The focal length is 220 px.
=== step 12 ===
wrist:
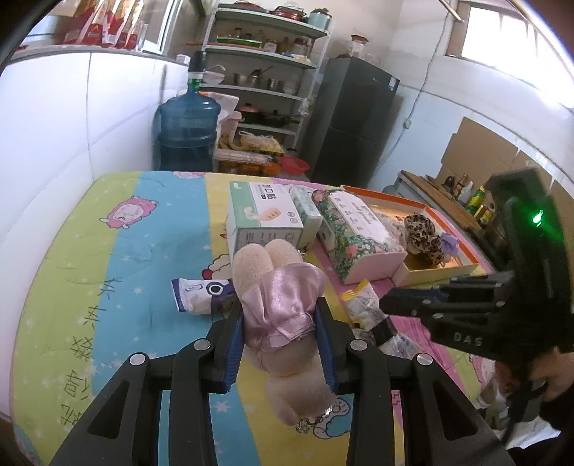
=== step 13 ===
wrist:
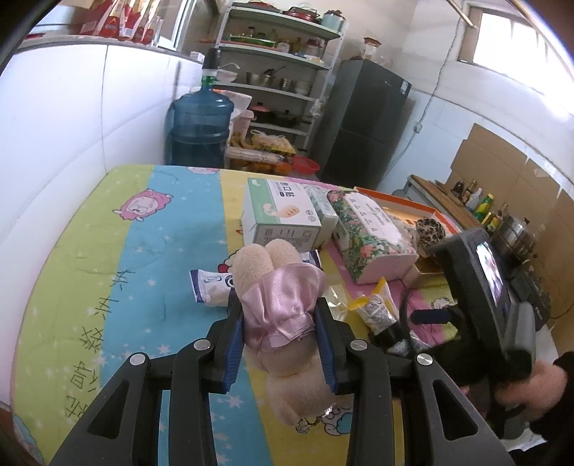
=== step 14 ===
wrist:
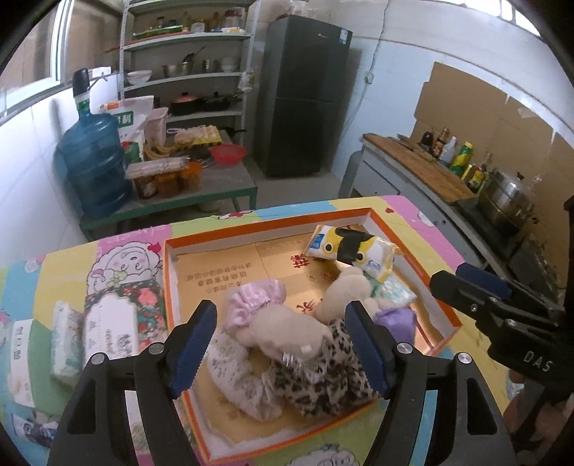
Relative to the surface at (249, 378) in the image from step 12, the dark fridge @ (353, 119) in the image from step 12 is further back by 1.54 m.
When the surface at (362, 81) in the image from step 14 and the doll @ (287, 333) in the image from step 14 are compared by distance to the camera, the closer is the doll @ (287, 333) in the image from step 14.
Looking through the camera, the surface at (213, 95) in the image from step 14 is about 1.52 m away.
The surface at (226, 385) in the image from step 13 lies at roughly 0.06 m from the camera.
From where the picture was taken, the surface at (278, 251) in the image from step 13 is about 0.12 m away.
